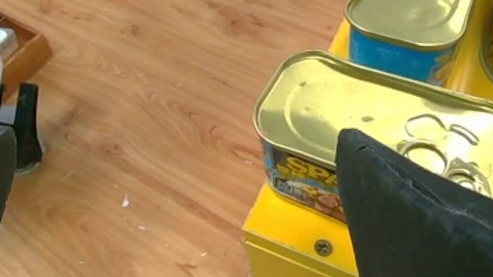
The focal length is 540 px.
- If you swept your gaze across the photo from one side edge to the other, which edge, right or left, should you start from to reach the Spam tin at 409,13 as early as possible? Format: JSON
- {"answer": "right"}
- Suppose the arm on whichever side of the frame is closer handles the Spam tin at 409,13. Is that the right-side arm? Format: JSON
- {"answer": "yes"}
